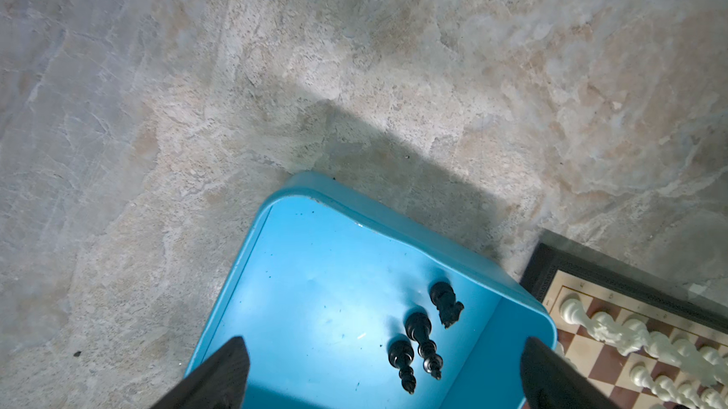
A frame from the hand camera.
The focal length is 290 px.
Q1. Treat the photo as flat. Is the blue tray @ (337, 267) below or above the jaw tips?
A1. above

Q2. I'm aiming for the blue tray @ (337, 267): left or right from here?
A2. left

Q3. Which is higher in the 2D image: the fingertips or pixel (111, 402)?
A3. the fingertips

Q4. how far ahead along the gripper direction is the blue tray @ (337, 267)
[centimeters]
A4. 9.4 centimeters

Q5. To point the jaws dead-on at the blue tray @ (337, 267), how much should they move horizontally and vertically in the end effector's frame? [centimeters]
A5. left 3.1 centimeters, down 4.8 centimeters

